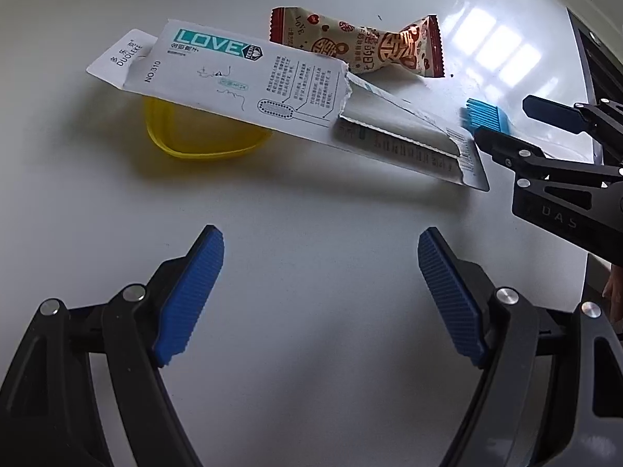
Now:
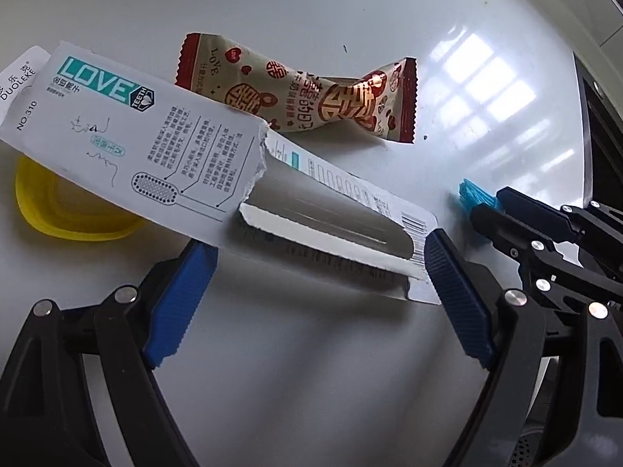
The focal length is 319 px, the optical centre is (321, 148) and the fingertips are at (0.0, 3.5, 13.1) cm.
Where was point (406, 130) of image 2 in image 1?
[437, 68]
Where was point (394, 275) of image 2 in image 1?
[451, 163]
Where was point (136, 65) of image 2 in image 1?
[239, 32]
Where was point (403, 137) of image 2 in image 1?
[436, 74]
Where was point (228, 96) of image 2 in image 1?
[314, 48]
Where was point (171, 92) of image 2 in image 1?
[273, 47]
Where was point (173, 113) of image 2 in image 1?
[279, 60]
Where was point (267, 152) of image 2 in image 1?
[350, 81]
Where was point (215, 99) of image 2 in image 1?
[306, 50]
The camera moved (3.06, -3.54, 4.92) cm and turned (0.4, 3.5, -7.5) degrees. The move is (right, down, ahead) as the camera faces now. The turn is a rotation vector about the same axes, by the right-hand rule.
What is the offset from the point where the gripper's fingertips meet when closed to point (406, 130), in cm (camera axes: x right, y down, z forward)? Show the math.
Match in image 1: (437, 68)
Lens distortion: too large to triangulate
Depth ≈ 17.4 cm
Right of the camera = (x - centre x) * depth / focal length = (406 - 321) * 17.4 / 319 = 4.6 cm
Down from the camera = (y - centre y) * depth / focal length = (130 - 148) * 17.4 / 319 = -1.0 cm
Offset = (right, down, depth) - fingertips = (4.6, -1.0, 17.4) - (0.0, 3.5, 13.1) = (4.6, -4.5, 4.3) cm
Would closing now pinch that exact spot? no
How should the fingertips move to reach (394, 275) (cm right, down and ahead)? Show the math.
Match in image 1: (451, 163)
Lens distortion: too large to triangulate
Depth ≈ 12.9 cm
Right of the camera ≈ 3.2 cm
Down from the camera ≈ 5.6 cm
Offset = (right, down, depth) - fingertips = (3.2, 5.6, 12.9) - (0.0, 3.5, 13.1) = (3.2, 2.1, -0.2) cm
Would closing now pinch that exact spot? no
